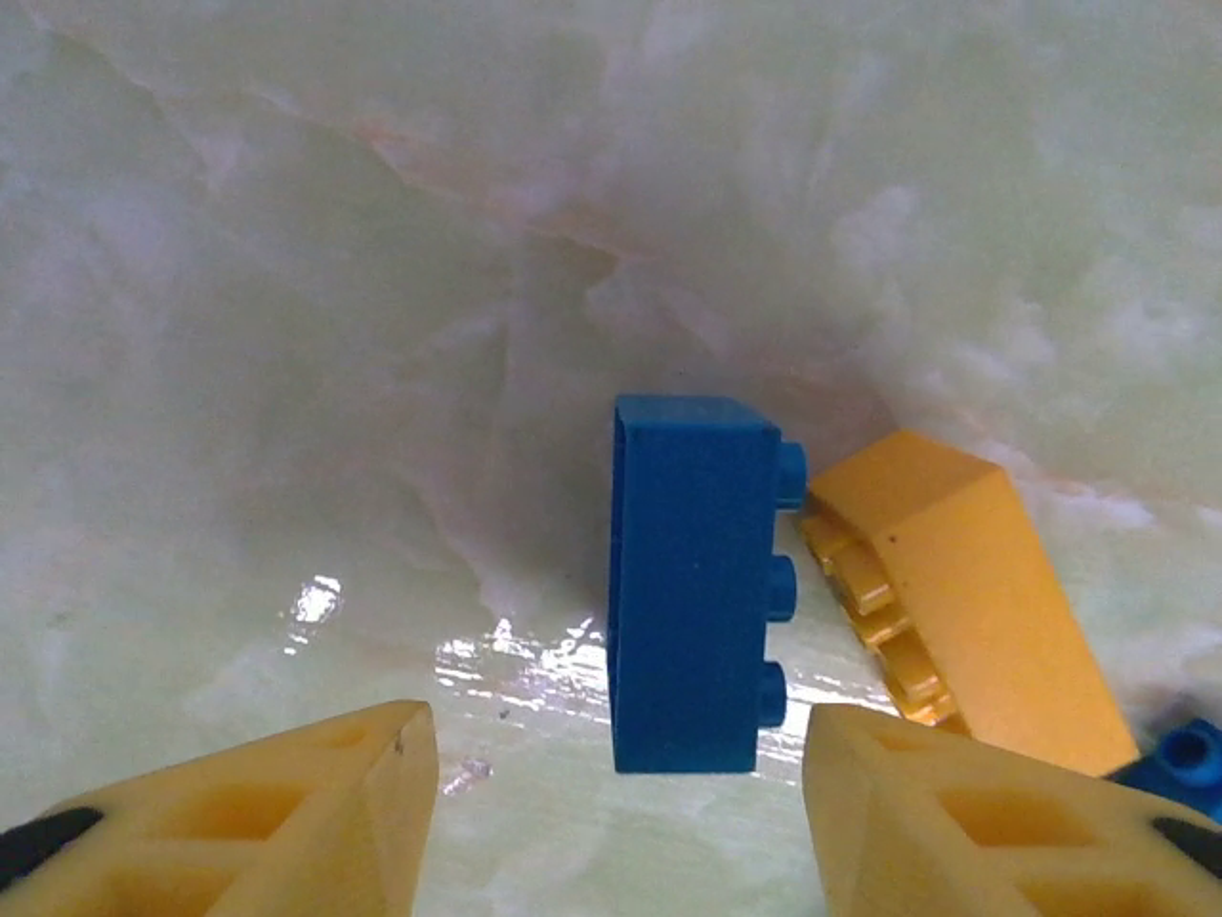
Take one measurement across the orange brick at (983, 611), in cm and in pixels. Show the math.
Real size: about 2.6 cm
Edge pixels: (881, 663), (1055, 576)
Apparent size = sqrt((1055 - 881)^2 + (663 - 576)^2) = 195 px
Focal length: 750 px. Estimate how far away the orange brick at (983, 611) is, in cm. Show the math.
Depth = focal length * real size / apparent size = 750 * 2.6 / 195 = 10.0 cm
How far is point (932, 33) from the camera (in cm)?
11.4
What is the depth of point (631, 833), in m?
0.138
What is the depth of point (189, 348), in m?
0.118
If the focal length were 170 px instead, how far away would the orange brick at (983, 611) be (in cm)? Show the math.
Depth = focal length * real size / apparent size = 170 * 2.6 / 195 = 2.3 cm
